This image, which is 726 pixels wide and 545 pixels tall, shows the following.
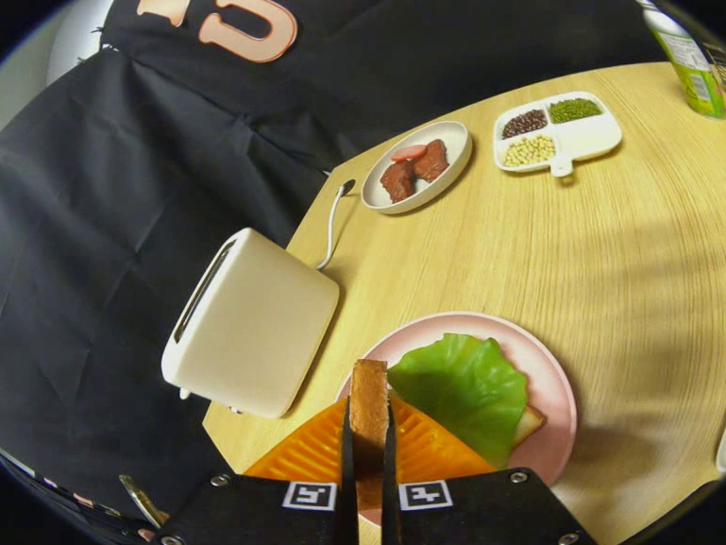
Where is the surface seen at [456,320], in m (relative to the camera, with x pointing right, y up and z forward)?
(0.072, -0.043, 0.230)

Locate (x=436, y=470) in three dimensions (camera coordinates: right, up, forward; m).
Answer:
(0.023, -0.074, 0.079)

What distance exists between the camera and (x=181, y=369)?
0.868ft

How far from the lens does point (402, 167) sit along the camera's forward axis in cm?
44.2

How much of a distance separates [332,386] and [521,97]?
0.572 meters

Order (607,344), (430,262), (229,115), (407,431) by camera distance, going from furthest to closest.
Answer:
(229,115)
(430,262)
(607,344)
(407,431)

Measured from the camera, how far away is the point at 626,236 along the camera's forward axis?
0.176 meters

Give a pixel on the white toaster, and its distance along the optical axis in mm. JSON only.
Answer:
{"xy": [253, 325], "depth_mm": 318}

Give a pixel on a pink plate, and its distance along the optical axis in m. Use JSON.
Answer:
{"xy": [555, 378], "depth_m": 0.147}

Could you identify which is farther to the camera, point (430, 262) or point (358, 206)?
point (358, 206)

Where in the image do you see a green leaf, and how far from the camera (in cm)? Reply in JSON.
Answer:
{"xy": [464, 384], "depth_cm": 18.9}

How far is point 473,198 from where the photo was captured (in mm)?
337

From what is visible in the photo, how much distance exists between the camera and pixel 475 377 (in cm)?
18.7

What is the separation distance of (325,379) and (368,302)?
0.115m

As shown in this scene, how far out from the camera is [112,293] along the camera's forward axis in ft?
2.388

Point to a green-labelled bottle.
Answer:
[687, 60]

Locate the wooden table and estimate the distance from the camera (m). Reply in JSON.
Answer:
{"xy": [607, 245], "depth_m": 0.187}

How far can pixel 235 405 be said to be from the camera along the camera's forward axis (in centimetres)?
30.7

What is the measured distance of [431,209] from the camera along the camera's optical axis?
384mm

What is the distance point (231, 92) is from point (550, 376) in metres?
1.192

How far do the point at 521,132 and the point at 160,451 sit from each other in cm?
131.8

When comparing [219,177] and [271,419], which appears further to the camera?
[219,177]
